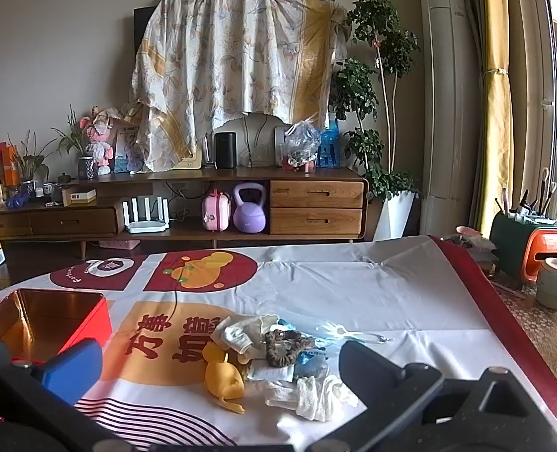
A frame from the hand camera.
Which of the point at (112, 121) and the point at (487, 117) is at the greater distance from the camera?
the point at (112, 121)
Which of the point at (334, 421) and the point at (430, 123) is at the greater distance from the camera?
the point at (430, 123)
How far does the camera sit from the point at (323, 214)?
195 cm
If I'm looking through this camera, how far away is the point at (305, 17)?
190 cm
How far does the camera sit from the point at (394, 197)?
195 cm
